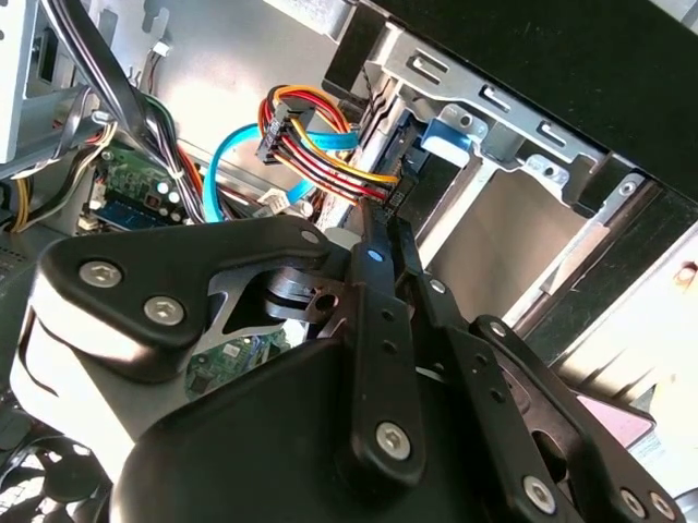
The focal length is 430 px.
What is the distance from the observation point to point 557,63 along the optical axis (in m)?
0.120

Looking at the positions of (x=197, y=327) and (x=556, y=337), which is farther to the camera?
(x=556, y=337)

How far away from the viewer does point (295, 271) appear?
10.8 cm

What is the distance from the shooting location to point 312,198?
25.2 cm

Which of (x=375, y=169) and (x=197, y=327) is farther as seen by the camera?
(x=375, y=169)

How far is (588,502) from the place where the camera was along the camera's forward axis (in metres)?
0.080

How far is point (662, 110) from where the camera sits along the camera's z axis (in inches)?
4.90

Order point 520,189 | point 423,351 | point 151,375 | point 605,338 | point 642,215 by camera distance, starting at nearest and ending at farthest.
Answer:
point 151,375
point 423,351
point 642,215
point 520,189
point 605,338

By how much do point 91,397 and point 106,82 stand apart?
0.507 feet

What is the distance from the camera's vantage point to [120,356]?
0.224ft

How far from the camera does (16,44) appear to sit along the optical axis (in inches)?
5.22

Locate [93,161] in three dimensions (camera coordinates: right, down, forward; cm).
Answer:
(-17.8, -6.8, 29.9)

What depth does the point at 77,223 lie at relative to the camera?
0.335 m

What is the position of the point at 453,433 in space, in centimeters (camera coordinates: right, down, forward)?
(2.0, 3.2, 8.0)

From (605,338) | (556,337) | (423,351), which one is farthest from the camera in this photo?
(605,338)

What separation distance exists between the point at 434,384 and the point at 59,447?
371mm

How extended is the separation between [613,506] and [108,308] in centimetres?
9.2

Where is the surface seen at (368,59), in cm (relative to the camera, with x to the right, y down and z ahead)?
(0.6, -5.9, 12.7)

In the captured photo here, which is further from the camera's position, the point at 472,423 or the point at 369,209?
the point at 369,209

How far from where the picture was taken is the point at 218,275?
87 millimetres

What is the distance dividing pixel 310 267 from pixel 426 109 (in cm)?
7.6

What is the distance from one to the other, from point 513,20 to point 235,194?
240 millimetres

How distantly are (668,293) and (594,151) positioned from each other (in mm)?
294
